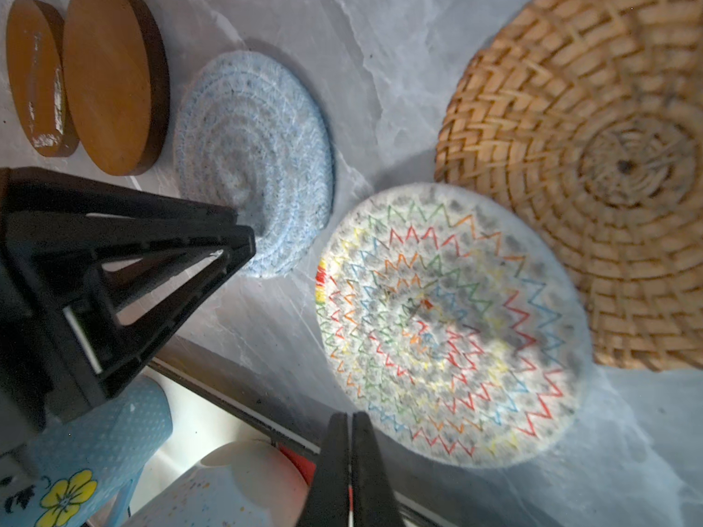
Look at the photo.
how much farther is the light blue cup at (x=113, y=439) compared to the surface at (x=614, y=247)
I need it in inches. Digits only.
4.9

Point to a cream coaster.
(x=450, y=318)

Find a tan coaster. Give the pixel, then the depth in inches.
(x=643, y=174), 3.3 inches

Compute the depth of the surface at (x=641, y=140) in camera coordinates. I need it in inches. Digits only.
3.2

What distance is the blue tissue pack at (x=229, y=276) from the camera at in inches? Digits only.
no blue tissue pack in this image

